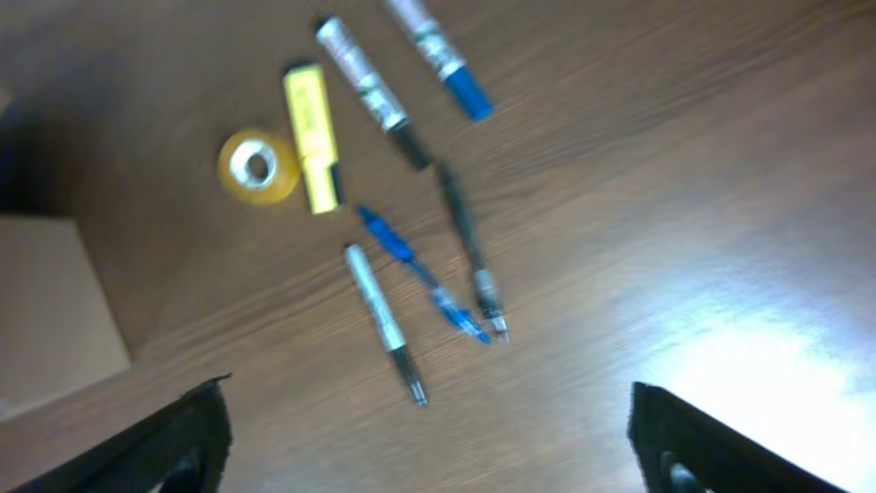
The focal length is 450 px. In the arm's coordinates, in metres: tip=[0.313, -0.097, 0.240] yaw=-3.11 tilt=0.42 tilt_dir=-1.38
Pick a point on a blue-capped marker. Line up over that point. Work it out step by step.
Blue-capped marker: pixel (435, 48)
Where the gripper would land: (458, 287)
Gap right in the picture ≈ -0.018 m
Gap up in the picture ≈ 0.180 m
Picture right, in the arm's axes = (cos(yaw), sin(yaw)) = (cos(-3.11), sin(-3.11)) = (-1.000, -0.032)
Picture up, in the arm's axes = (-sin(yaw), cos(yaw)) = (0.032, -1.000)
Move = gap right * picture right + gap up * picture up = -0.018 * (-1.000, -0.032) + 0.180 * (0.032, -1.000) = (0.024, -0.179) m
Goal = tip + move = (0.313, -0.097) + (0.024, -0.179) = (0.337, -0.276) m
Distance to move = sqrt(0.024^2 + (-0.179)^2) = 0.181 m
Already lined up (within 0.02 m)? 0.181 >= 0.02, so no
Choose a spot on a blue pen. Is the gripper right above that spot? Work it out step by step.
Blue pen: pixel (457, 315)
Where the gripper would land: (458, 287)
Gap right in the picture ≈ -0.001 m
Gap up in the picture ≈ -0.021 m
Picture right, in the arm's axes = (cos(yaw), sin(yaw)) = (cos(-3.11), sin(-3.11)) = (-1.000, -0.032)
Picture up, in the arm's axes = (-sin(yaw), cos(yaw)) = (0.032, -1.000)
Move = gap right * picture right + gap up * picture up = -0.001 * (-1.000, -0.032) + (-0.021) * (0.032, -1.000) = (0.000, 0.021) m
Goal = tip + move = (0.313, -0.097) + (0.000, 0.021) = (0.313, -0.076) m
Distance to move = sqrt(0.000^2 + 0.021^2) = 0.021 m
Lined up (within 0.02 m)? 0.021 >= 0.02, so no
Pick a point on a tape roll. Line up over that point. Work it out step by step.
Tape roll: pixel (260, 173)
Where the gripper would land: (458, 287)
Gap right in the picture ≈ -0.159 m
Gap up in the picture ≈ 0.089 m
Picture right, in the arm's axes = (cos(yaw), sin(yaw)) = (cos(-3.11), sin(-3.11)) = (-1.000, -0.032)
Picture up, in the arm's axes = (-sin(yaw), cos(yaw)) = (0.032, -1.000)
Move = gap right * picture right + gap up * picture up = -0.159 * (-1.000, -0.032) + 0.089 * (0.032, -1.000) = (0.162, -0.084) m
Goal = tip + move = (0.313, -0.097) + (0.162, -0.084) = (0.475, -0.181) m
Distance to move = sqrt(0.162^2 + (-0.084)^2) = 0.182 m
Already lined up (within 0.02 m)? 0.182 >= 0.02, so no
